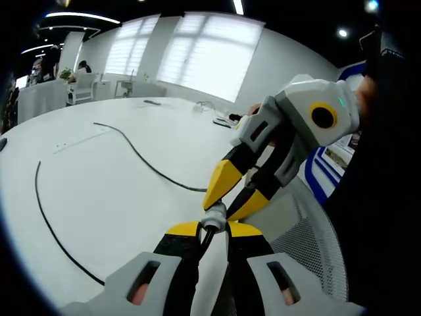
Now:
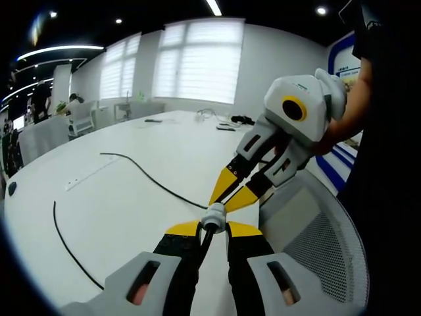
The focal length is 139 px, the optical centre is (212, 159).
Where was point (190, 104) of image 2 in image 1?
[192, 94]
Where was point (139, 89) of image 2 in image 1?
[145, 70]
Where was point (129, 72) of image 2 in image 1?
[139, 51]
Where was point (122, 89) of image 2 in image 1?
[128, 67]
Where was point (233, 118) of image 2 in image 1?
[231, 115]
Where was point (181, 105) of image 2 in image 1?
[183, 94]
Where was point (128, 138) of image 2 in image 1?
[124, 114]
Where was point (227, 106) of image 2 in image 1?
[227, 104]
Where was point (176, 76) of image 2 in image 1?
[184, 64]
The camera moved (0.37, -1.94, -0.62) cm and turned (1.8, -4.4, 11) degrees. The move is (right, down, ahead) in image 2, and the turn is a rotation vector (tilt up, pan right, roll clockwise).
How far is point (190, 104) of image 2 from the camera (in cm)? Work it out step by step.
In image 1: (192, 94)
Lens distortion: too large to triangulate
Depth ≈ 248.3 cm
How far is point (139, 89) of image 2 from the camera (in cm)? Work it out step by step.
In image 1: (145, 70)
Lens distortion: too large to triangulate
Depth ≈ 268.5 cm
